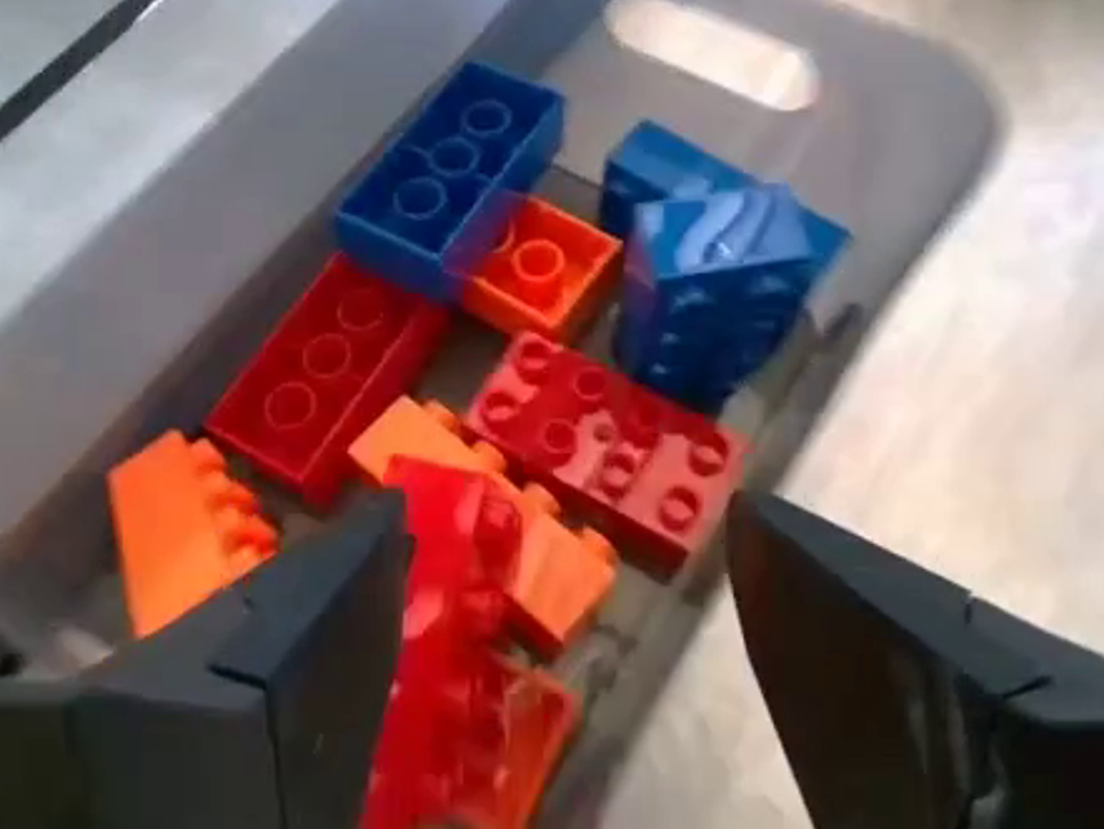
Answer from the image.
Toward which side of the frame must the orange block seen at [531, 291] be moved to get to the red block seen at [339, 361]? Say left or right.
Answer:
Left
To put the blue brick seen at [421, 216] at the red block seen at [339, 361], which way in the frame must it move? Answer with up or down.
Answer:
Down
To move the orange block seen at [531, 291] onto the spot where the blue brick seen at [421, 216] is, which way and how far in camera left/right, up/down and forward/back? Give it in cm.
Answer:
Left: 2.8 cm, up: 1.7 cm, back: 1.3 cm
Is the orange block seen at [531, 291] narrow enough for the jaws at an opening of 5 cm?
Answer:
Yes
is the blue brick seen at [421, 216] less than 2 cm across
Answer:
No
